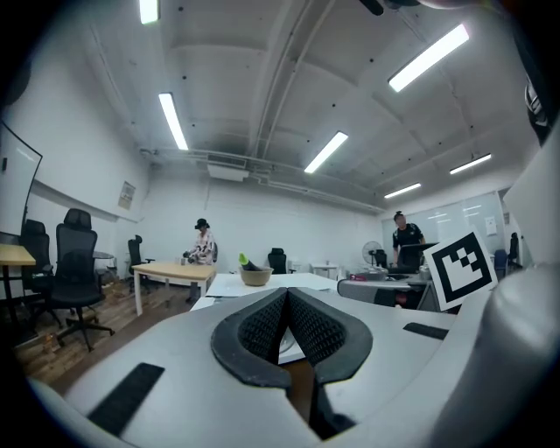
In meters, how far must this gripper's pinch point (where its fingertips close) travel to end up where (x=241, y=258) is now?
0.284

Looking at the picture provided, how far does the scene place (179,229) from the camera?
2836 mm

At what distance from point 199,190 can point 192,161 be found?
82.1 cm

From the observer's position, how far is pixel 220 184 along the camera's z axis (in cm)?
335.0

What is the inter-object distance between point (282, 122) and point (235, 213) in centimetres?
241.3

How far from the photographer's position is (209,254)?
2310mm

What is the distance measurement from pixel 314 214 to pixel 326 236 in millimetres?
795

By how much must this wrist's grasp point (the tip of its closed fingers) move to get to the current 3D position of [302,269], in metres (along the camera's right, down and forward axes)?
(0.551, 1.233, 3.512)

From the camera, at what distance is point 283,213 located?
12.259 feet

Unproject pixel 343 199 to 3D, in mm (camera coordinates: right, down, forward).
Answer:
(1952, -771, 3996)

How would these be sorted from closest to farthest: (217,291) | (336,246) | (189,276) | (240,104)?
1. (217,291)
2. (189,276)
3. (240,104)
4. (336,246)

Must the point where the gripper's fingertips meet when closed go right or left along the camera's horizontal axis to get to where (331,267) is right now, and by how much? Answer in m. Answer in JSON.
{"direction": "right", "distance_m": 1.143}

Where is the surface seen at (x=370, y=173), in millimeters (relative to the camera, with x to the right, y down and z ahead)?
(2993, -1714, 3867)

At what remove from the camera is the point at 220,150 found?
2988 mm

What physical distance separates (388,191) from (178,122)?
699.3 centimetres

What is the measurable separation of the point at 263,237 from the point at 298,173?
225.0 centimetres

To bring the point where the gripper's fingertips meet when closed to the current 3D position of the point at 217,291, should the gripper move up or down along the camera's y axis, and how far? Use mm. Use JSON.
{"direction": "down", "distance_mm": 126}

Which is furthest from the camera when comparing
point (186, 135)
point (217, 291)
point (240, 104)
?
point (186, 135)

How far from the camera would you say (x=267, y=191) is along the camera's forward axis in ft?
12.198

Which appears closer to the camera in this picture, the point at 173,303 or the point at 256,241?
the point at 173,303

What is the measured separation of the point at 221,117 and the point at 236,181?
171.0 centimetres

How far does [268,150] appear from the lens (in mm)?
3187

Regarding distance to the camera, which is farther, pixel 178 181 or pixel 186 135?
pixel 178 181

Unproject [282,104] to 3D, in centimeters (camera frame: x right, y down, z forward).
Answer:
(-0.8, -201.7, 178.4)

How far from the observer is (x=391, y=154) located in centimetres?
283.8

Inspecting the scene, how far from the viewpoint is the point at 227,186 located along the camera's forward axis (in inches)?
133.48

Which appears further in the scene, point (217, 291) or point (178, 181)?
point (178, 181)
